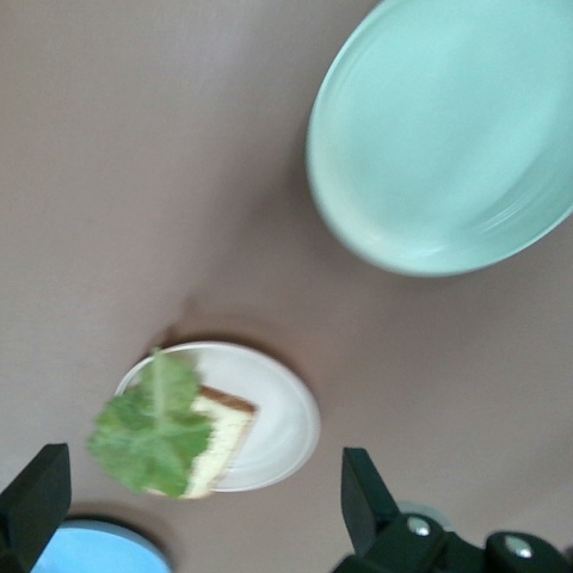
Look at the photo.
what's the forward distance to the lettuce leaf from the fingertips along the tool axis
Around 9.3 in to go.
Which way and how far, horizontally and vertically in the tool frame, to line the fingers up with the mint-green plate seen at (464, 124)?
Move 6.6 in to the right and 6.1 in up.
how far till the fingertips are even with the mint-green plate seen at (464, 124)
About 6.7 in, forward only.
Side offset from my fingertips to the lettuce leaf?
That's 2.6 in to the left.
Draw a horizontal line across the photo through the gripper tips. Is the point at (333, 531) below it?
Yes.
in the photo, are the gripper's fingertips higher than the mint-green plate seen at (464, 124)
No.
